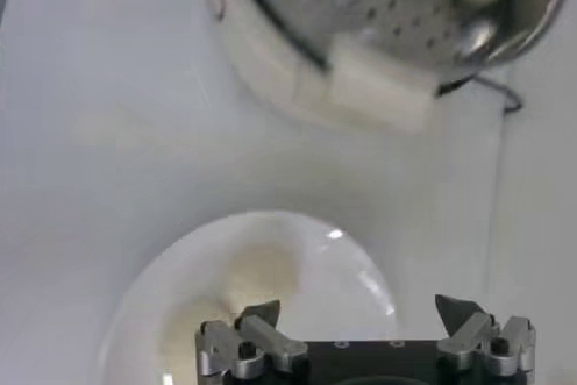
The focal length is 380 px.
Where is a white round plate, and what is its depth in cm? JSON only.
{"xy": [258, 257], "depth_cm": 40.8}
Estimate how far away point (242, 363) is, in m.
0.142
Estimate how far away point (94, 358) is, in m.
0.352
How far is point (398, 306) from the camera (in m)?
0.486
